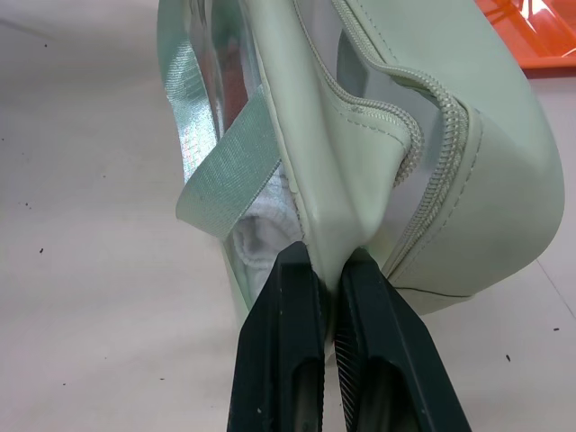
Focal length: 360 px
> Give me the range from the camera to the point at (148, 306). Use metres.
0.200 m
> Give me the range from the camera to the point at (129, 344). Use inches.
7.5 in
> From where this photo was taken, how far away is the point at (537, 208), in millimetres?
91 mm
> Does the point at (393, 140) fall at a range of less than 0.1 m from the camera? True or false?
true
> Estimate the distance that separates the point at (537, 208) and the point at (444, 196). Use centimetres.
2.9 cm
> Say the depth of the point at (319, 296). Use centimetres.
7.0 cm
